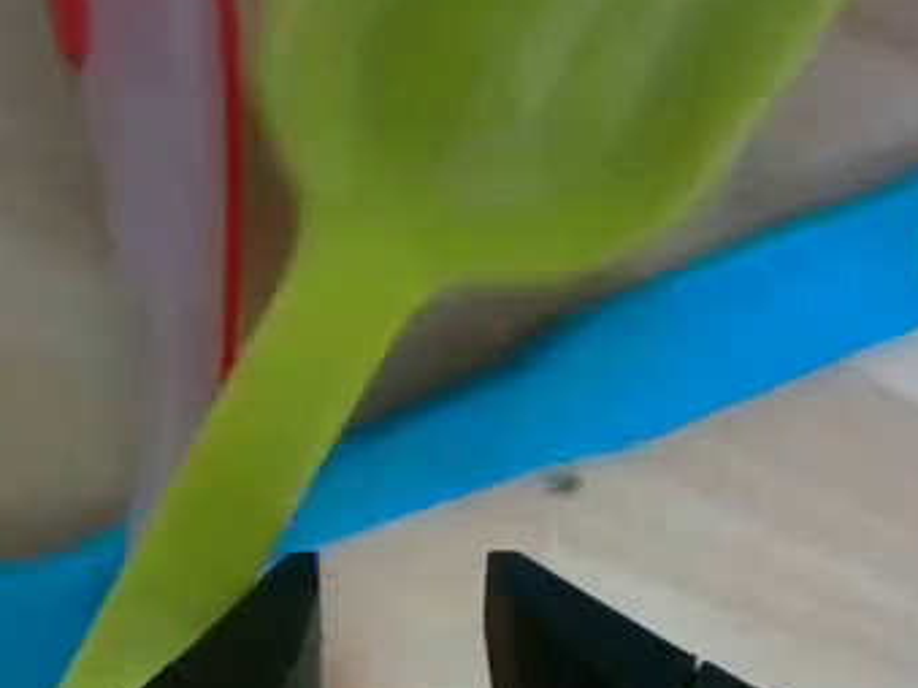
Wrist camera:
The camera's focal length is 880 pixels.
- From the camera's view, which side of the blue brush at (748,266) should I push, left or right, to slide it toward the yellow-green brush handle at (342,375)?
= right
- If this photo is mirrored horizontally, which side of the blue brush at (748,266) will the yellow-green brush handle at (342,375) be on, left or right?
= right
